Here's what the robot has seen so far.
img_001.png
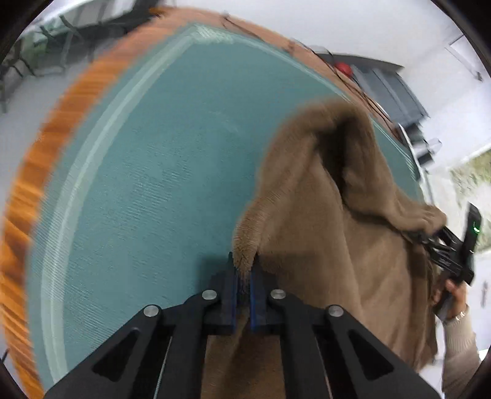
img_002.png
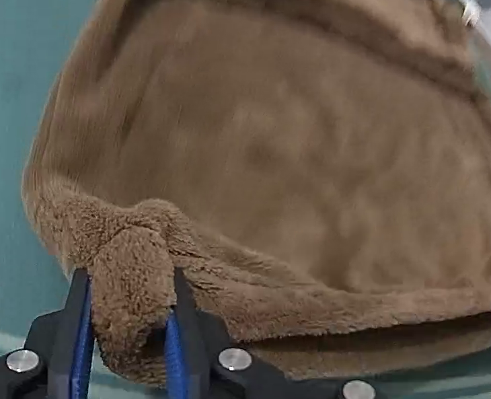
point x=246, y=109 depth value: 0.272 m
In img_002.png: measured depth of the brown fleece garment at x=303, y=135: 0.281 m
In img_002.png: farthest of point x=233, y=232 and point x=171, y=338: Point x=233, y=232
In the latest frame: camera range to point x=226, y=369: 0.077 m
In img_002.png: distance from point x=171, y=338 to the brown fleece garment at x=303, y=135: 0.214 m
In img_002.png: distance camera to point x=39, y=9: 0.267 m
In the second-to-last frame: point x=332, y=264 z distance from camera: 0.123 m
